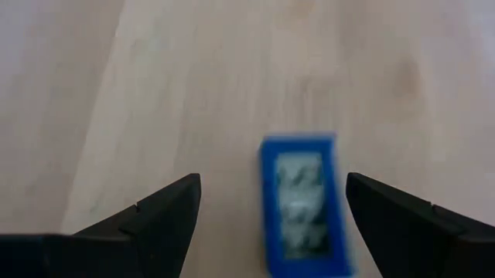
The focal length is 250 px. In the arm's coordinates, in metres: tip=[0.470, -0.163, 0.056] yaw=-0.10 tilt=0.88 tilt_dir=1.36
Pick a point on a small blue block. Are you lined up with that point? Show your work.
Small blue block: pixel (303, 202)
Where the gripper would land if lowered vertically: (267, 190)
Error right in the image ≈ 0.018 m
Error up in the image ≈ -0.005 m
Image right, in the arm's axes = (cos(yaw), sin(yaw)) = (cos(-0.10), sin(-0.10)) = (0.995, -0.100)
Image up, in the arm's axes = (-sin(yaw), cos(yaw)) = (0.100, 0.995)
Move = error right * image right + error up * image up = 0.018 * (0.995, -0.100) + (-0.005) * (0.100, 0.995) = (0.017, -0.007) m
New position = tip + move = (0.470, -0.163) + (0.017, -0.007) = (0.487, -0.170) m
Distance to move = sqrt(0.017^2 + (-0.007)^2) = 0.018 m
Lined up (within 0.02 m)? 0.018 < 0.02, so yes
